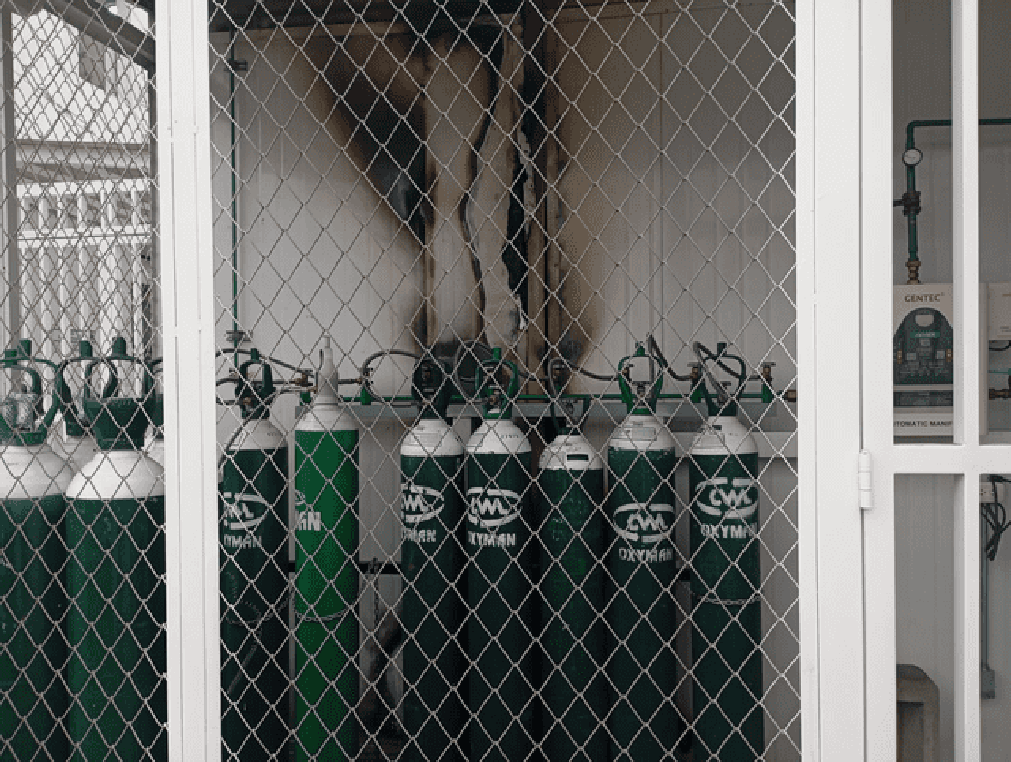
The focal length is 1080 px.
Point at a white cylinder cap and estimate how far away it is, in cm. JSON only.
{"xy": [327, 375], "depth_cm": 373.4}
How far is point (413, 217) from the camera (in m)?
4.394
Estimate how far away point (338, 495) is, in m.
3.678
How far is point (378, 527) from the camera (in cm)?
441.2
